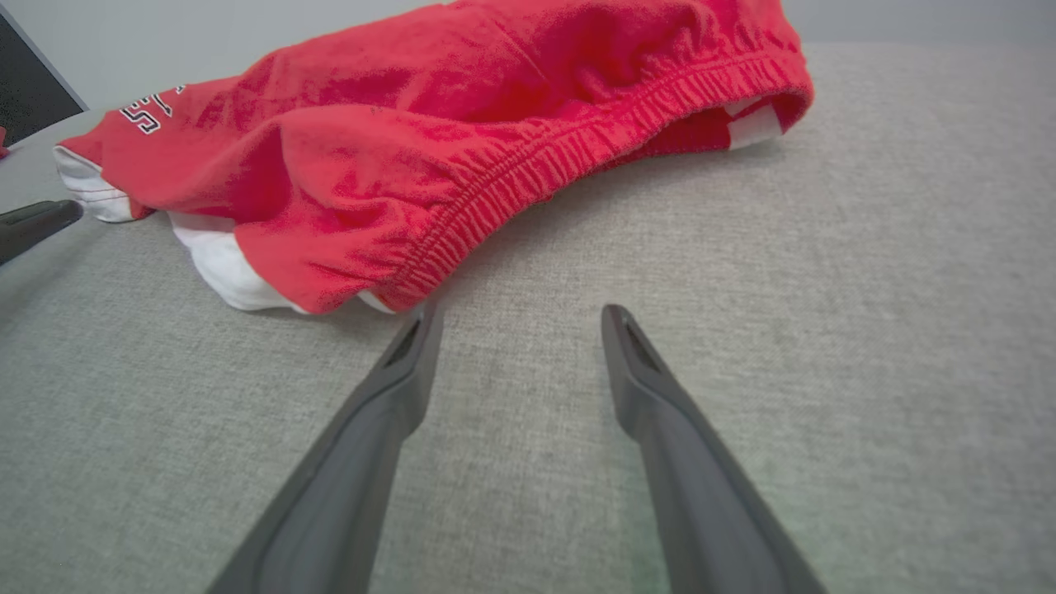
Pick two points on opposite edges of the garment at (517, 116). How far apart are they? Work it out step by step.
Physical span ≈ 25.2 cm
Edges: (179, 236), (785, 22)
Span in the image = sqrt((785 - 179)^2 + (236 - 22)^2) = 643 px
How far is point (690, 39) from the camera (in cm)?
13.4
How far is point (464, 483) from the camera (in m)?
0.097
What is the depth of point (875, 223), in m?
0.131
